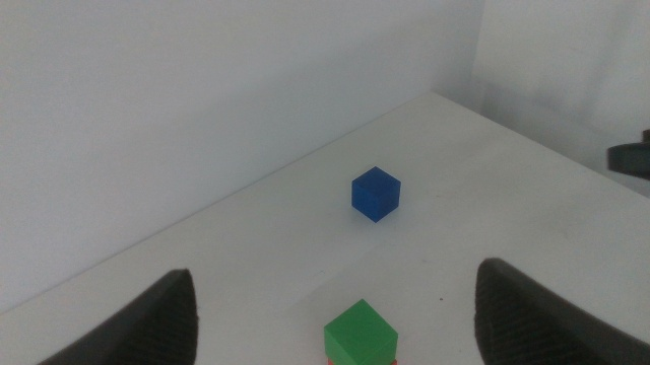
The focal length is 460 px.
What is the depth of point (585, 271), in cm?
59.0
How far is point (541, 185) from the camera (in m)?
0.717
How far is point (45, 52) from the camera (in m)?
0.465
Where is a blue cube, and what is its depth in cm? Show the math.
Position in the image: (376, 186)
Opposite edges: (355, 178), (395, 207)
Apparent size = √((395 - 355)² + (207 - 178)²) = 49 px
Real size ≈ 7.3 cm
Depth = focal length × real size / apparent size = 460 × 7.3 / 49 = 68.5 cm
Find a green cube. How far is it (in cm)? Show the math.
Position in the image: (360, 335)
Opposite edges: (324, 332), (395, 332)
Apparent size = 395 - 324 = 71 px
Real size ≈ 6.7 cm
Depth = focal length × real size / apparent size = 460 × 6.7 / 71 = 43.4 cm
